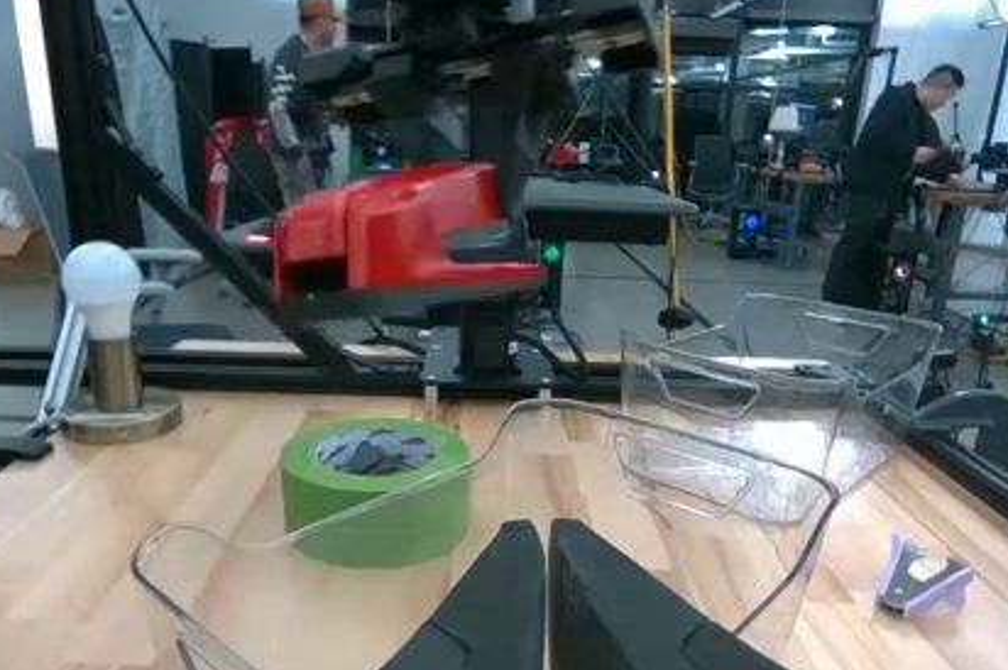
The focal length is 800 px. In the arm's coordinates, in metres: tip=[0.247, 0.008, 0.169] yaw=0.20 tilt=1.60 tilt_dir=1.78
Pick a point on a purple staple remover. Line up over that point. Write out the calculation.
Purple staple remover: at (911, 595)
Spot straight below the gripper: below the image
Offset right in the image ≈ 0.238 m
Offset up in the image ≈ 0.285 m
Image right, in the arm's axes = (cos(yaw), sin(yaw)) = (cos(0.20), sin(0.20)) = (0.980, 0.199)
Image up, in the arm's axes = (-sin(yaw), cos(yaw)) = (-0.199, 0.980)
Move = offset right × image right + offset up × image up = 0.238 × (0.980, 0.199) + 0.285 × (-0.199, 0.980) = (0.177, 0.327) m
Goal = tip + move = (0.247, 0.008) + (0.177, 0.327) = (0.424, 0.335) m
Distance to move = √(0.177² + 0.327²) = 0.372 m
Lined up already (within 0.02 m)? 0.372 ≥ 0.02, so no
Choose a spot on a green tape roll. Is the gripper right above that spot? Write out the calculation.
Green tape roll: at (358, 458)
Spot straight below the gripper: below the image
Offset right in the image ≈ -0.078 m
Offset up in the image ≈ 0.370 m
Image right, in the arm's axes = (cos(yaw), sin(yaw)) = (cos(0.20), sin(0.20)) = (0.980, 0.199)
Image up, in the arm's axes = (-sin(yaw), cos(yaw)) = (-0.199, 0.980)
Move = offset right × image right + offset up × image up = -0.078 × (0.980, 0.199) + 0.370 × (-0.199, 0.980) = (-0.150, 0.347) m
Goal = tip + move = (0.247, 0.008) + (-0.150, 0.347) = (0.097, 0.355) m
Distance to move = √((-0.150)² + 0.347²) = 0.378 m
Lined up (within 0.02 m)? 0.378 ≥ 0.02, so no
